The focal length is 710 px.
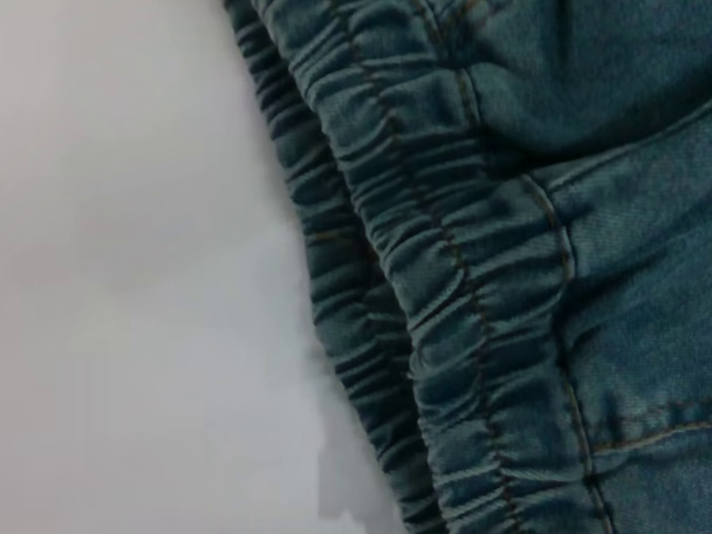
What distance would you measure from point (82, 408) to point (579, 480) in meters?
0.145

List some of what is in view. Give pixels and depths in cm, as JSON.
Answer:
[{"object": "gathered waist", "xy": [449, 276], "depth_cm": 18.2}]

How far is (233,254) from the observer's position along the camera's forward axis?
0.701ft

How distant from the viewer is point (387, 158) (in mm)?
197

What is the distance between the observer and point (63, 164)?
0.218 metres

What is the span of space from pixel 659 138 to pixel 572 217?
0.031 m

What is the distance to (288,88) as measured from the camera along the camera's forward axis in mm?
211

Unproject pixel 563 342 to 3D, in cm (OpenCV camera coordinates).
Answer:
(5.7, 2.1, 19.6)

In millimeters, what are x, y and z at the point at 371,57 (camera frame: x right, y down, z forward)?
(4, -58, 199)

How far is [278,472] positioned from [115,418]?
5.2cm

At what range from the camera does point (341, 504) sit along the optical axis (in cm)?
21.0

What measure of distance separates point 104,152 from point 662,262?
162mm

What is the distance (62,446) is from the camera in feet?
0.708

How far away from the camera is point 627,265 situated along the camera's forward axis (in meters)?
0.186

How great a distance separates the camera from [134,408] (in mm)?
214
